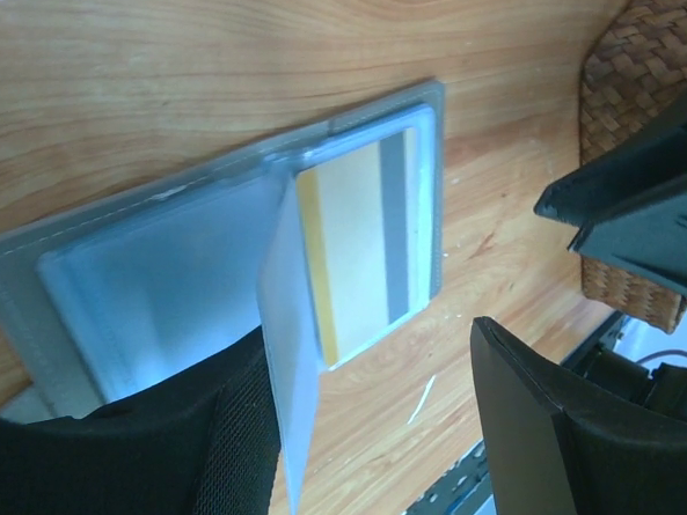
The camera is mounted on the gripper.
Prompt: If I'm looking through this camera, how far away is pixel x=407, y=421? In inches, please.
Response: 11.8 in

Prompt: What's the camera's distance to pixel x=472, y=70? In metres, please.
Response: 0.207 m

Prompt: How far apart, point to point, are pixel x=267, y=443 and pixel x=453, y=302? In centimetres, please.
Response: 18.9 cm

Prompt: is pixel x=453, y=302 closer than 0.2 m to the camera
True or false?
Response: false

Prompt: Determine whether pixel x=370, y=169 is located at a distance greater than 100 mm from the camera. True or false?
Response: true

